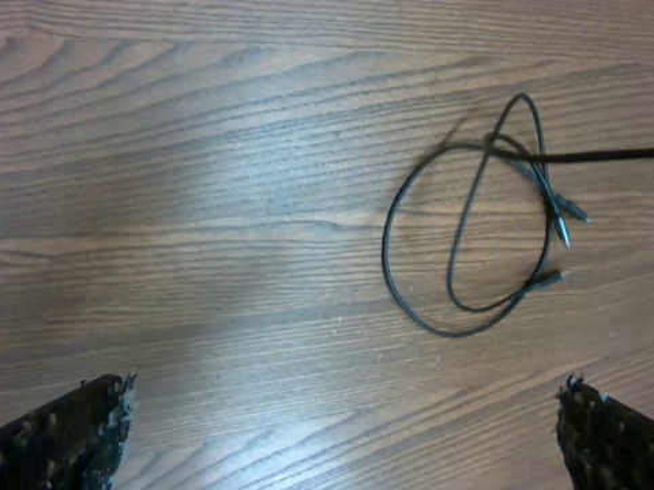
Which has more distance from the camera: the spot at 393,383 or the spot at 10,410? spot at 393,383
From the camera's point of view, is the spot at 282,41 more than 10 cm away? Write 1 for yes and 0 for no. 1
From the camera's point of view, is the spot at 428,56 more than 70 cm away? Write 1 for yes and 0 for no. 0
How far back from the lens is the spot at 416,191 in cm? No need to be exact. 35
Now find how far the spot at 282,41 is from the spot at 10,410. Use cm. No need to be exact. 31
